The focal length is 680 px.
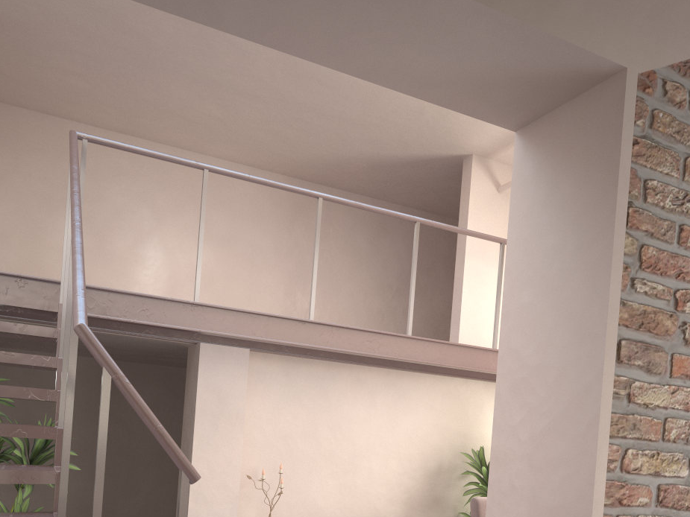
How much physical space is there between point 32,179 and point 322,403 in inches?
142

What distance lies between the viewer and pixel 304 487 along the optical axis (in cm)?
563

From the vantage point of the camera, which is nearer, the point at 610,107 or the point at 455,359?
the point at 610,107

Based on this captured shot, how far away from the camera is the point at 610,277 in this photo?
153cm

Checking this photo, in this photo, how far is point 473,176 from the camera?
7.13m

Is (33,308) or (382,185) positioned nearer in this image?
(33,308)

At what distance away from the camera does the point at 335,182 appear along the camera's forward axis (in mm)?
8224

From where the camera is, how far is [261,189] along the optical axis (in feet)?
26.3

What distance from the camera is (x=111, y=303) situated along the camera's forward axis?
15.2ft

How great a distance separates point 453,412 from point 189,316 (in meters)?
2.85

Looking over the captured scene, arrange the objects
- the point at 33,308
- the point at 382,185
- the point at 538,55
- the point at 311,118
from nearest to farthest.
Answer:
the point at 538,55 → the point at 33,308 → the point at 311,118 → the point at 382,185

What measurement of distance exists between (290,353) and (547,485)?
439cm

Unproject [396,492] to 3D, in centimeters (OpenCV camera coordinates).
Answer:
(47, 213, 598)

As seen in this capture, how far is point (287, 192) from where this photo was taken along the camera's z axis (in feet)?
26.7

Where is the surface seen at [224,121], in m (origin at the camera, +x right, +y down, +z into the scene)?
(-1.13, -1.23, 7.01)

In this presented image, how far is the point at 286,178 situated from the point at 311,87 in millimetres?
2032

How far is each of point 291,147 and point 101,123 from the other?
1.86 meters

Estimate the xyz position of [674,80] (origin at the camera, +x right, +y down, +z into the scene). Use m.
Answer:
(0.77, -0.40, 1.73)

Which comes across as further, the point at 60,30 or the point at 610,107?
the point at 60,30

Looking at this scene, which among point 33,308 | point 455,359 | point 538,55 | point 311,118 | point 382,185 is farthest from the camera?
point 382,185

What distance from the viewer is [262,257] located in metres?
7.86

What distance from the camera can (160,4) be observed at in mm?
1602

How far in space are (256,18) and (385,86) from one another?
361mm
